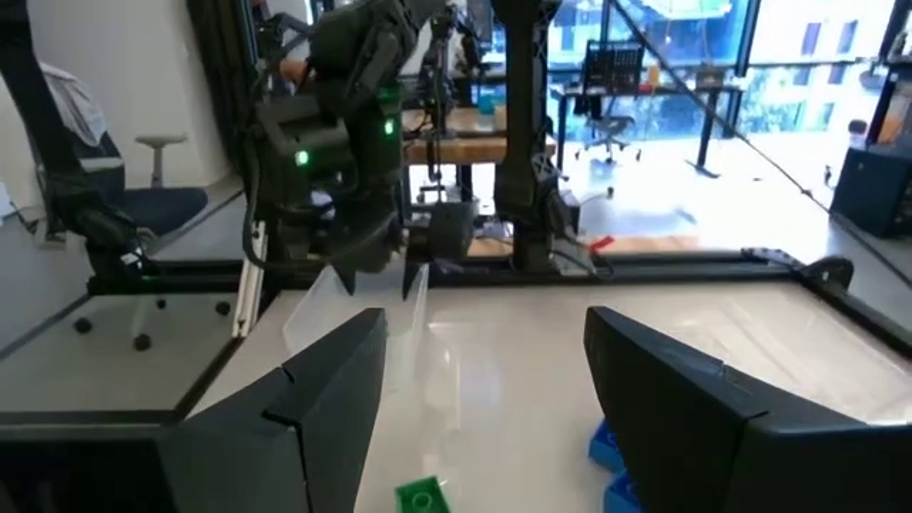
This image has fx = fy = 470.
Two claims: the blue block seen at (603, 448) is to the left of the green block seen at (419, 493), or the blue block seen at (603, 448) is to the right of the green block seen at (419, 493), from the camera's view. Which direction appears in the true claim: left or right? right
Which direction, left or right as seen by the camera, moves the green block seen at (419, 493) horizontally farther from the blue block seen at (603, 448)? left
